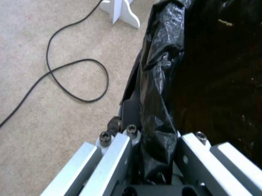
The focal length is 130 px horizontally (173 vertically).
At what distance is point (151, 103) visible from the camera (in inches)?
3.62

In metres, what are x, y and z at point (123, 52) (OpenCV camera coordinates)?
(-0.040, -0.193, 0.750)

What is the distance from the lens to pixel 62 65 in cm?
63.4

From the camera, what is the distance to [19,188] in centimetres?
40.3

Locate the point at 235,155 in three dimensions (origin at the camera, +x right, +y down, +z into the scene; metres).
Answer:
(0.058, 0.024, 0.073)

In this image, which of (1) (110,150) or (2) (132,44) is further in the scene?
(2) (132,44)

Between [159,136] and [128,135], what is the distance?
25 millimetres

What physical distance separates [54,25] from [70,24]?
0.273 feet

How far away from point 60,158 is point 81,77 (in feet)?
0.94

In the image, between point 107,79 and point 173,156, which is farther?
point 107,79

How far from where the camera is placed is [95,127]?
52.8cm

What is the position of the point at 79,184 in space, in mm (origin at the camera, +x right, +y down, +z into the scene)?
(-26, 34, 69)

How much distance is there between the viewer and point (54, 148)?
46.8cm

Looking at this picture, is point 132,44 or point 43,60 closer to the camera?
point 43,60

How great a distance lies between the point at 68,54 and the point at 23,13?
1.180 feet

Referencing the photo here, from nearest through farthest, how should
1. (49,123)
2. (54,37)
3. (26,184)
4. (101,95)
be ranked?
(26,184) < (49,123) < (101,95) < (54,37)

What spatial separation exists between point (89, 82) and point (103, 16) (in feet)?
1.40

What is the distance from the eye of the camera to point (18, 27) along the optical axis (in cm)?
68.7

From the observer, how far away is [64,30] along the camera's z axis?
0.74m

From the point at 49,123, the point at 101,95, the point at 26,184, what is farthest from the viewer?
the point at 101,95

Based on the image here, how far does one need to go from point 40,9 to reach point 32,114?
1.793 feet

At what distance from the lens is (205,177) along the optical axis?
0.07m

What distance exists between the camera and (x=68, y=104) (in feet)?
1.81
